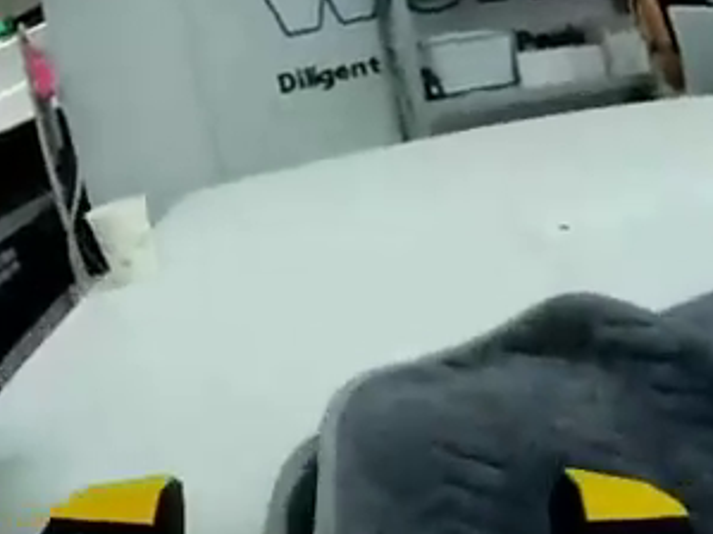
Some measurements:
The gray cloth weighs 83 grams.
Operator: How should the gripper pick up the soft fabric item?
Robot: Pinch a raised fold, then lift gently.
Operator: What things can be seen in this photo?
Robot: There is a folded gray cloth and a small white cup on a white table, with a gray panel with lettering, some boxes and cables around it, and two yellow and black gripper fingers in front.
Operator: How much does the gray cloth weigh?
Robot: The gray cloth weighs 83 grams.
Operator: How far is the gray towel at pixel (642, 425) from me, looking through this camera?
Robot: Approx. 6.9 inches
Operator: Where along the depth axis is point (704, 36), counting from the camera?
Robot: Approx. 51.7 inches
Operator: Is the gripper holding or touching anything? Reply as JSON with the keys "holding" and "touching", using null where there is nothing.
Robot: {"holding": null, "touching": null}
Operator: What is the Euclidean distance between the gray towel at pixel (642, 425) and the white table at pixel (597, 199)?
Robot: Approx. 13.0 inches
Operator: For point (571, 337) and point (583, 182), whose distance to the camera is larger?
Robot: Point (583, 182)
